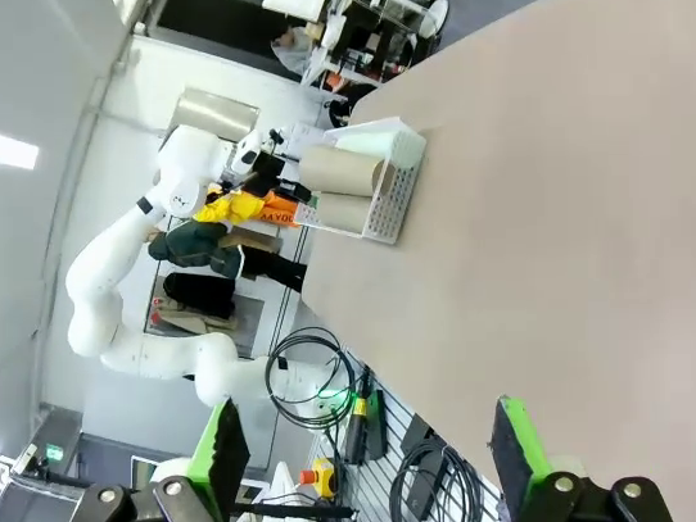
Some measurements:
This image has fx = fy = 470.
point <116, 185> depth value ... 4.0 metres.
estimated depth of point <66, 135> ... 3.3 metres.
point <301, 325> depth estimate ... 4.2 metres.
point <338, 59> camera depth ... 3.0 metres.
point <62, 376> distance from lens ... 4.0 metres.
point <295, 35> depth ... 4.0 metres.
point <8, 503> z-depth ... 2.7 metres.
